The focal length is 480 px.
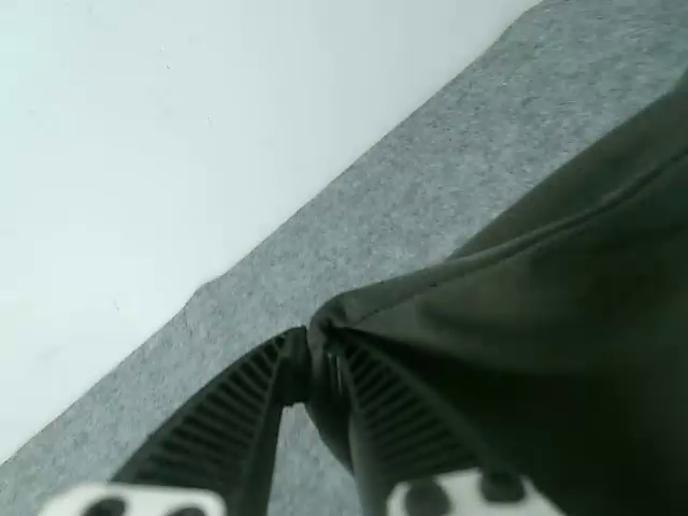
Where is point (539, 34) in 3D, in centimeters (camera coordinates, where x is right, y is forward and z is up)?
(18.3, 45.4, 20.8)

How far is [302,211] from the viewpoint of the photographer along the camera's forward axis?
1.631ft

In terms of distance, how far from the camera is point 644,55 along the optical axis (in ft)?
1.235

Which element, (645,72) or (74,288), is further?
(74,288)

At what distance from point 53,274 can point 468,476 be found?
1.510 feet

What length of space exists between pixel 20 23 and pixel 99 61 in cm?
5.4

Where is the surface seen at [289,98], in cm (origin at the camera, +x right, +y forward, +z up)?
(-4.8, 43.9, 14.5)

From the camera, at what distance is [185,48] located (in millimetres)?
387

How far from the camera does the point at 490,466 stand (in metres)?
0.081

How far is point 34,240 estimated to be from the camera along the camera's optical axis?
0.420 metres

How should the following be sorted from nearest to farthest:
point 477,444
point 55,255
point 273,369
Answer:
point 477,444
point 273,369
point 55,255

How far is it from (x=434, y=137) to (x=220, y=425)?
40.2cm

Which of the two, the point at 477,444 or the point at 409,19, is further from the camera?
the point at 409,19

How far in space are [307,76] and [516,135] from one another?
188mm

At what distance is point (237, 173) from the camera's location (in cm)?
45.8

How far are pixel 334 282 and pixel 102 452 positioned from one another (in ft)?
0.894

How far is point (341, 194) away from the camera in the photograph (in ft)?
1.567

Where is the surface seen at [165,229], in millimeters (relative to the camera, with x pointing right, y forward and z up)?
(-168, 460, 28)

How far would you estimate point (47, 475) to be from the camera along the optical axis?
480mm

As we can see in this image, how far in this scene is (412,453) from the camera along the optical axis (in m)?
0.087

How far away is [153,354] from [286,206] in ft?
0.665

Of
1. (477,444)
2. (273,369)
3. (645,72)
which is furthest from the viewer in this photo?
(645,72)

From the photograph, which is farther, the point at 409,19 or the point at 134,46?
the point at 409,19
